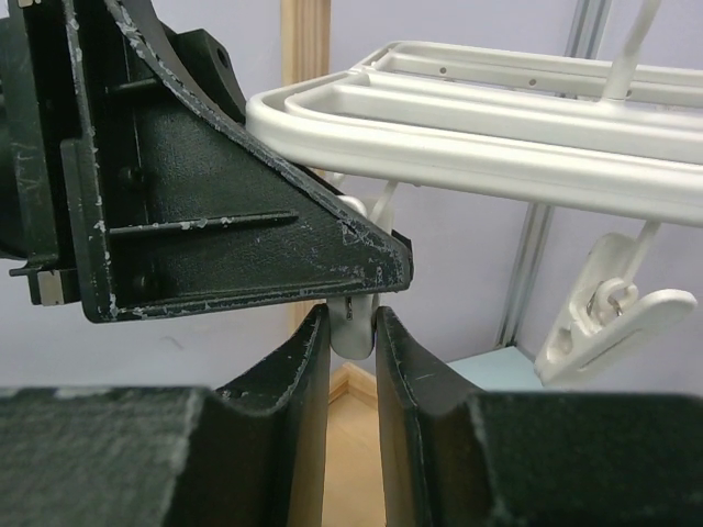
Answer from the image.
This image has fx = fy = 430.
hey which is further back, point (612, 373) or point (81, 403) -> point (612, 373)
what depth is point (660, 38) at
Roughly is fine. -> 53 cm
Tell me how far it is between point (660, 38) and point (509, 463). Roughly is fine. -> 69 cm
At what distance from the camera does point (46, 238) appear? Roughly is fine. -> 12 cm
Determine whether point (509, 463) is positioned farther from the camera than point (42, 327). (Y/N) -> N
